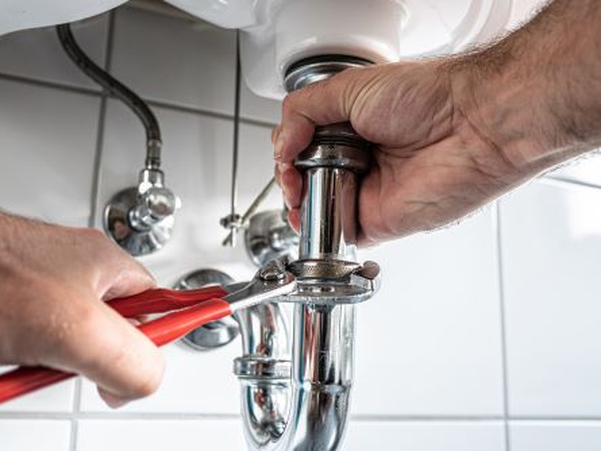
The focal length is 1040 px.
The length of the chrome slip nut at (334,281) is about 0.05 m.
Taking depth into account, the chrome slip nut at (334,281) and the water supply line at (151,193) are 0.16 m apart.
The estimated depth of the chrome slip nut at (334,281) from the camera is 0.60 m.
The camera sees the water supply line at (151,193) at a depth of 0.70 m.
